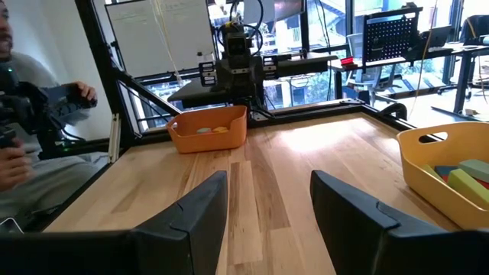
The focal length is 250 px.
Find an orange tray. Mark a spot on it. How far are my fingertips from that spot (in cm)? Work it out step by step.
Where the fingertips would meet: at (273, 180), depth ~ 10.9 cm
Orange tray: at (216, 117), depth ~ 72.0 cm
Forward = object depth - fingertip depth = 72.0 - 10.9 = 61.1 cm
Right of the fingertips ~ -10.4 cm
Down from the fingertips ~ -7.9 cm
Total distance = sqrt(forward**2 + right**2 + down**2) = sqrt(61.1**2 + (-10.4)**2 + (-7.9)**2) = 62.5 cm
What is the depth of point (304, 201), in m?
0.39
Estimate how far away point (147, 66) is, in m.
3.11
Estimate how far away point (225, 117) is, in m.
0.72
